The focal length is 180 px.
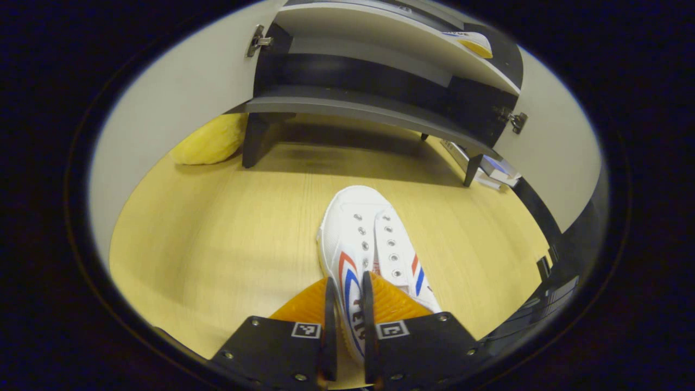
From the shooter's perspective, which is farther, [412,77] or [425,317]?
[412,77]

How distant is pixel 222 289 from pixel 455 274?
0.990 feet

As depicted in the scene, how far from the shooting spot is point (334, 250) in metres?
0.158

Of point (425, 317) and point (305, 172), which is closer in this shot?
point (425, 317)

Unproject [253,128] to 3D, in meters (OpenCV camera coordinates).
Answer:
(-0.149, -0.126, 0.229)

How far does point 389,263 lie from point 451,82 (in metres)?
0.744

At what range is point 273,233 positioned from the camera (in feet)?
0.638

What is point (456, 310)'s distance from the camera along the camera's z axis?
15.1 centimetres

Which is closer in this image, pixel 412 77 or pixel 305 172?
pixel 305 172

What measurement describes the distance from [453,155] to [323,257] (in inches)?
24.51

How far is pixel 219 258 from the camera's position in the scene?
0.487ft

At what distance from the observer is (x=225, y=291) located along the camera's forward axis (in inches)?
4.87

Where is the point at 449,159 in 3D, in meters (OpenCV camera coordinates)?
(0.359, -0.155, 0.519)

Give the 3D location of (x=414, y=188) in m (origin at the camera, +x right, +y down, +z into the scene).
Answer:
(0.135, -0.023, 0.329)

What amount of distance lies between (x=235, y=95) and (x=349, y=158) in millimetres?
261

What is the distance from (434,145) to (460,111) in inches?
7.54

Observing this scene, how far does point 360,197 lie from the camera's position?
0.221 meters

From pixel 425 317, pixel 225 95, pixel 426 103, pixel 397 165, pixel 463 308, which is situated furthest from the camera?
pixel 426 103

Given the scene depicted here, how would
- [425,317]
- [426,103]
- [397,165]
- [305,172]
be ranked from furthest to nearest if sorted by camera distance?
[426,103] > [397,165] > [305,172] > [425,317]

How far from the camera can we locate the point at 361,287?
0.129m

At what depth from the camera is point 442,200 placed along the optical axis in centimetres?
32.3

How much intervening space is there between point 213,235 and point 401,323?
8.69 inches

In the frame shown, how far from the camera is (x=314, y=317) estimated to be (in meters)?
0.078
